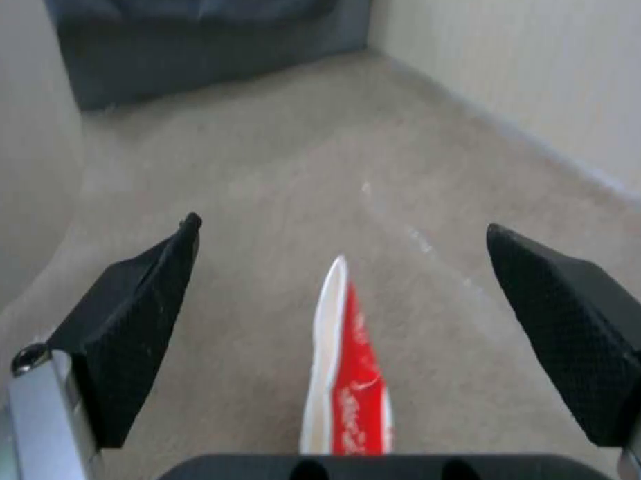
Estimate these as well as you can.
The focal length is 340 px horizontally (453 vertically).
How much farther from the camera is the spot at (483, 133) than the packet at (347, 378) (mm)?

386

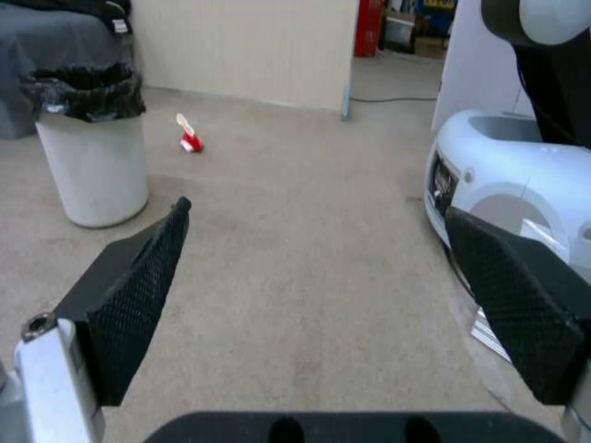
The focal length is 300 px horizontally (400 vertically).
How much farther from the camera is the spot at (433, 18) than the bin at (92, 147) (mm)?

5390

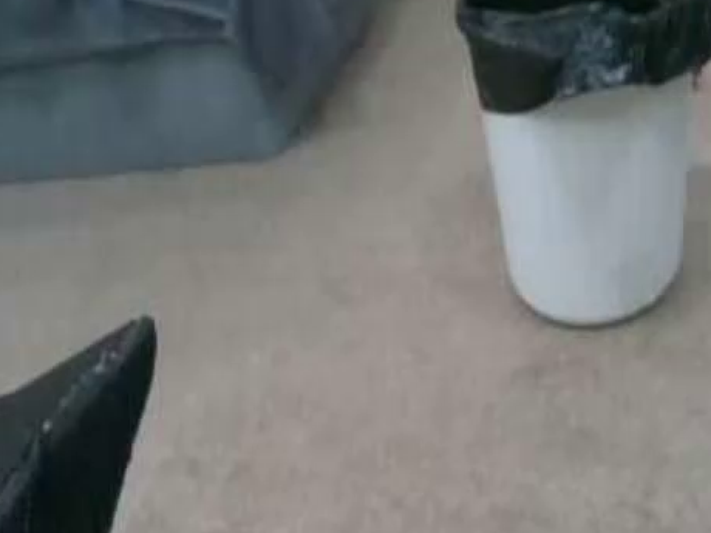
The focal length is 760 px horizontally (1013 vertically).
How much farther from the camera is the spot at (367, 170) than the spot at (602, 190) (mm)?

420

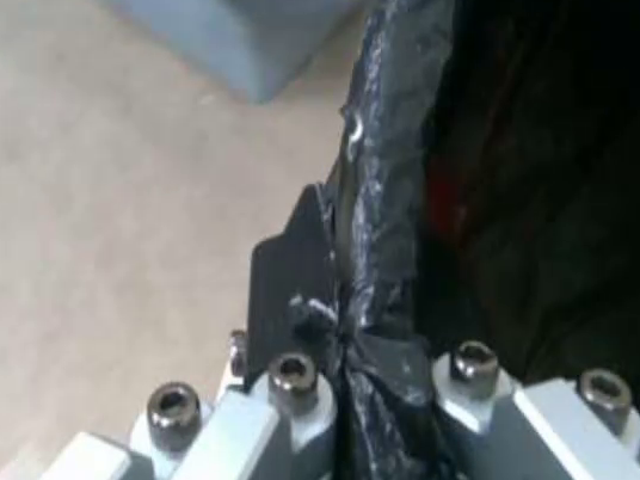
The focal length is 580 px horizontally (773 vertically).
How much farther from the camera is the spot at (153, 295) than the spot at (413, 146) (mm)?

387

